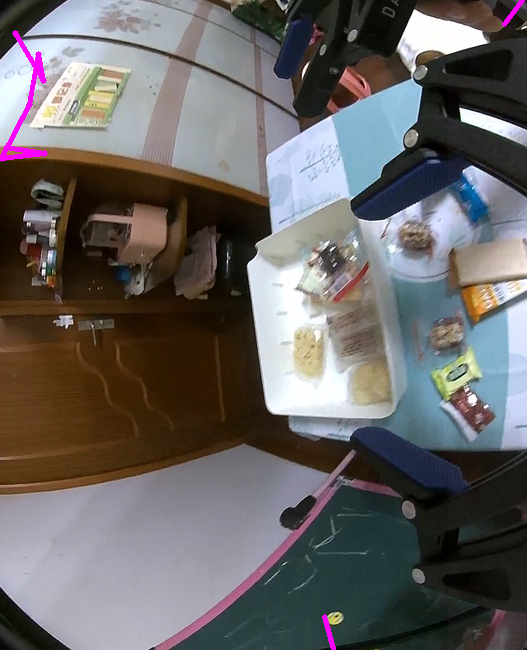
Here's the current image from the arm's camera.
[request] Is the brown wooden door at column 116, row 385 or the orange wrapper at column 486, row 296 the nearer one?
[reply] the orange wrapper
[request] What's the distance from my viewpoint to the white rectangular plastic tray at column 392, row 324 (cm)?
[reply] 34 centimetres
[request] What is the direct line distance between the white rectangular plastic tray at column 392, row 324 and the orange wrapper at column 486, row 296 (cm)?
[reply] 14 centimetres
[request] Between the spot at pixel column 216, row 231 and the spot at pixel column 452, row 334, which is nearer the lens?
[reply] the spot at pixel column 452, row 334
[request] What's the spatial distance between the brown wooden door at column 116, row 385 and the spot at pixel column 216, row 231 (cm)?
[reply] 90 centimetres
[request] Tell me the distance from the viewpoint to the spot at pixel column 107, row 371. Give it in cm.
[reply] 115 centimetres
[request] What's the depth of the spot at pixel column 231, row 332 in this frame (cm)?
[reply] 166 centimetres
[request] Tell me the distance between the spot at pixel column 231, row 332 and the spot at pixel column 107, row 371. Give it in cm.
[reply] 79 centimetres
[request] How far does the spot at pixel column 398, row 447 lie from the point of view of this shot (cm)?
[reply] 8 centimetres
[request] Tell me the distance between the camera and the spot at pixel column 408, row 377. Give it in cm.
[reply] 36 centimetres
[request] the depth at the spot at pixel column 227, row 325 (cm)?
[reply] 165 centimetres
